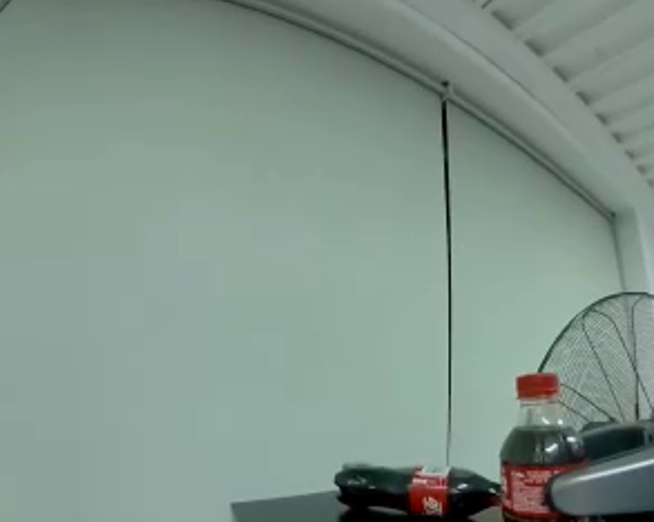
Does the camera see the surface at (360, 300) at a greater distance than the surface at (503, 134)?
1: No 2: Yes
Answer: 1
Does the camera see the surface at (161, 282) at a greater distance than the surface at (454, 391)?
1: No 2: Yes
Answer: 1
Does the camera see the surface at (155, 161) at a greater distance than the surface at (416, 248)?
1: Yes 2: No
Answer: 2
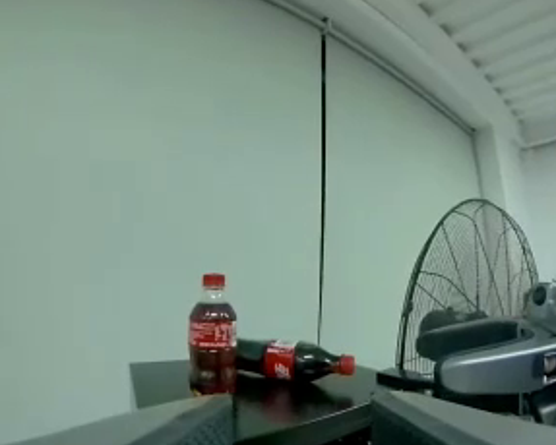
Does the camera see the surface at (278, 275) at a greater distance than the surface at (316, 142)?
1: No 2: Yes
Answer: 1
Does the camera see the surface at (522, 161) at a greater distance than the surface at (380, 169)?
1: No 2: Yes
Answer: 2
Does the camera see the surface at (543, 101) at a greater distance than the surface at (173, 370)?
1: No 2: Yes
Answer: 2
